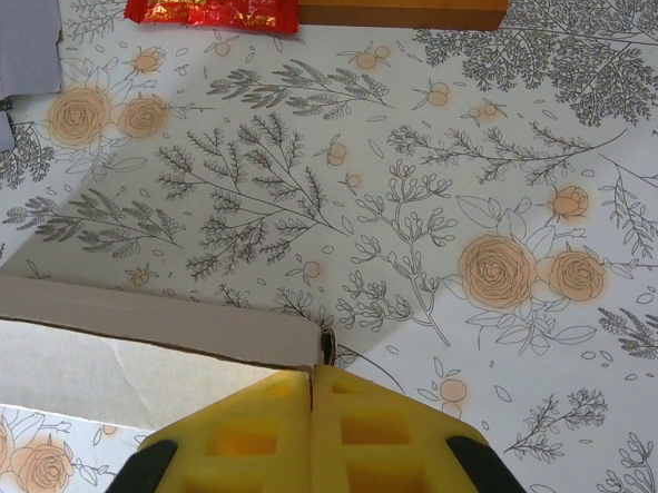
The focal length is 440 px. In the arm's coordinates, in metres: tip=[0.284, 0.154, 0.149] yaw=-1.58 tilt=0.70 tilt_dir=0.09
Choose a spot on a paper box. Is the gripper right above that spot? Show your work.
Paper box: at (3, 22)
Spot straight below the gripper: (330, 362)
Gap right in the picture ≈ -0.199 m
Gap up in the picture ≈ 0.206 m
Picture right, in the arm's axes = (cos(yaw), sin(yaw)) = (cos(-1.58), sin(-1.58)) = (-0.009, -1.000)
Picture up, in the arm's axes = (-sin(yaw), cos(yaw)) = (1.000, -0.009)
Move = gap right × picture right + gap up × picture up = -0.199 × (-0.009, -1.000) + 0.206 × (1.000, -0.009) = (0.208, 0.197) m
Goal = tip + move = (0.284, 0.154) + (0.208, 0.197) = (0.492, 0.351) m
Length of the move = √(0.208² + 0.197²) = 0.286 m
Lined up (within 0.02 m)? 0.286 ≥ 0.02, so no
